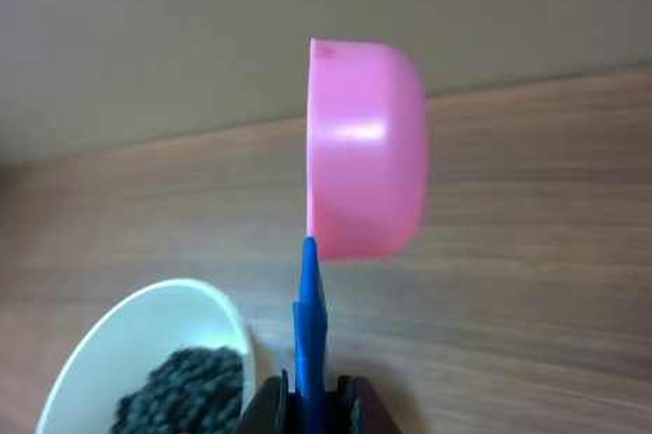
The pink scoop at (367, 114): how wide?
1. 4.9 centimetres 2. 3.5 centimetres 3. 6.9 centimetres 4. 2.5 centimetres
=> 2
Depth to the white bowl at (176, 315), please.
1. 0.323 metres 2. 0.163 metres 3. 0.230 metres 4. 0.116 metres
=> 1
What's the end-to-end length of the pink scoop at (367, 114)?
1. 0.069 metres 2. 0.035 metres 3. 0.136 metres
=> 1
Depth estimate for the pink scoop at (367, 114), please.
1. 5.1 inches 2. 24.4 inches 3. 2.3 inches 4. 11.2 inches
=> 1
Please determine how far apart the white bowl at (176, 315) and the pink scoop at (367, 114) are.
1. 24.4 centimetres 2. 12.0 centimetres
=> 1
